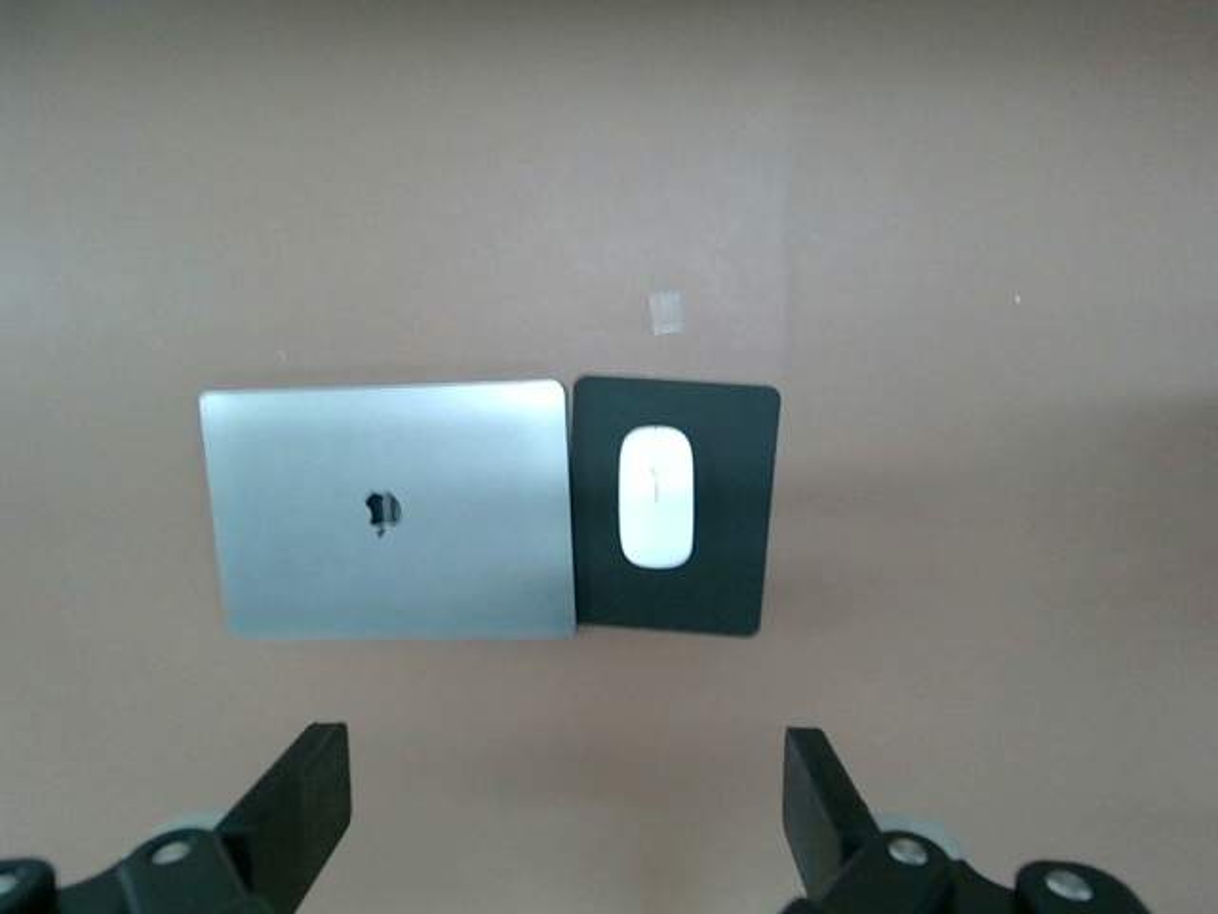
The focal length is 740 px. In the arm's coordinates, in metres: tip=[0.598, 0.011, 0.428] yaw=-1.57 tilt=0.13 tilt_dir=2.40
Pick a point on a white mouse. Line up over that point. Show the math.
White mouse: at (657, 456)
Where the gripper would land: (648, 444)
Offset right in the picture ≈ 0.007 m
Offset up in the picture ≈ -0.008 m
Picture right, in the arm's axes = (cos(yaw), sin(yaw)) = (cos(-1.57), sin(-1.57)) = (0.001, -1.000)
Picture up, in the arm's axes = (-sin(yaw), cos(yaw)) = (1.000, 0.001)
Move = offset right × picture right + offset up × picture up = 0.007 × (0.001, -1.000) + (-0.008) × (1.000, 0.001) = (-0.008, -0.007) m
Target = tip + move = (0.598, 0.011) + (-0.008, -0.007) = (0.590, 0.004) m
Length of the move = √((-0.008)² + (-0.007)²) = 0.011 m
Lined up before the move (within 0.02 m)? 0.011 < 0.02, so yes
